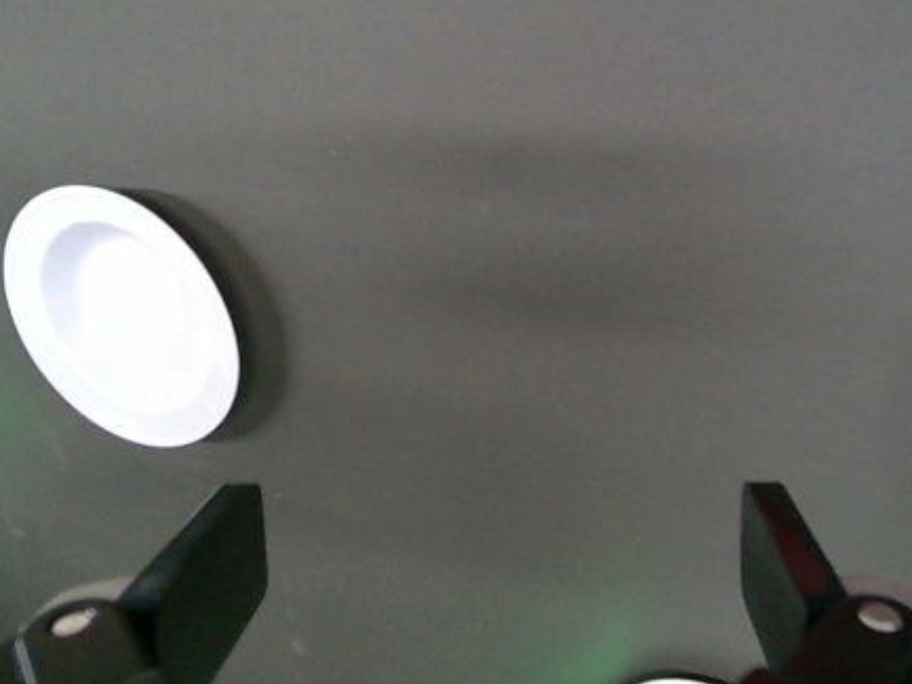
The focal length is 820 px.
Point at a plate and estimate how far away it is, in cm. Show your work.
Location: (121, 314)
Edge pixels: (36, 198), (205, 434)
Span in the image = sqrt((205 - 36)^2 + (434 - 198)^2) = 290 px
Real span: about 22.0 cm
Depth = focal length * real span / span in the image = 820 * 22.0 / 290 = 62.2 cm
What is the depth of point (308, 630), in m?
0.724
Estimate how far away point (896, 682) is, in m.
0.093
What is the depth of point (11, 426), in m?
0.767
